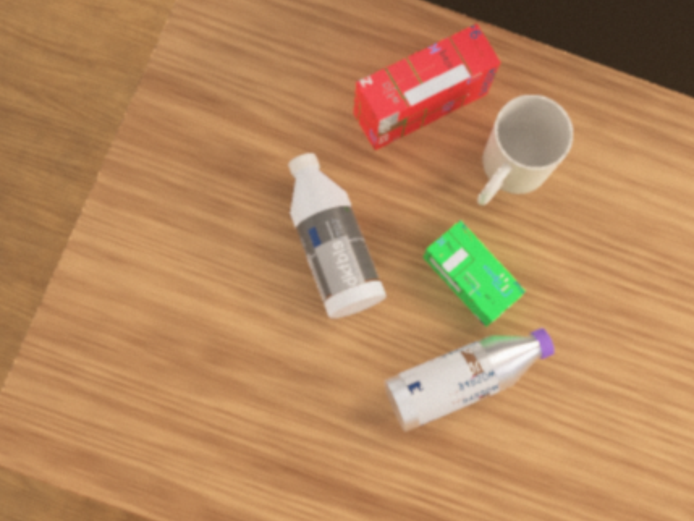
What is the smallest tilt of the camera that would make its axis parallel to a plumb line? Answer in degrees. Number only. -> 14
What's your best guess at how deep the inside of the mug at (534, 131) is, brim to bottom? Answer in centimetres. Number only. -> 8.4
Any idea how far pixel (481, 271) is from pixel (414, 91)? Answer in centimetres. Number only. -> 19.8
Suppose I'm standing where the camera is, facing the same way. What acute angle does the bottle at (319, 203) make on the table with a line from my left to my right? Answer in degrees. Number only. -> 70
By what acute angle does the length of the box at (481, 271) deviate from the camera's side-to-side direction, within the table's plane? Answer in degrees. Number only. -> 49
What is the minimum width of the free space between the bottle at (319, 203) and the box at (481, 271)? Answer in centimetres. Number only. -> 5.7
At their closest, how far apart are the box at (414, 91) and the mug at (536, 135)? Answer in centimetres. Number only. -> 4.3
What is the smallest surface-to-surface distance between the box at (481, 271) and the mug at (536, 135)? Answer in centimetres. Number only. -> 2.6
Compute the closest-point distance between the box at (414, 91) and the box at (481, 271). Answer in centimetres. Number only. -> 12.0
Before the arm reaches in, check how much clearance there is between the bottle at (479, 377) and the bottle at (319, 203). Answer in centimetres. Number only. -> 7.9
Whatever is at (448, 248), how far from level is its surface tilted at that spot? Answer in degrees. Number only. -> 0
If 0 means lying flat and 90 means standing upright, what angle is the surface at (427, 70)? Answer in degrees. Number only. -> 0
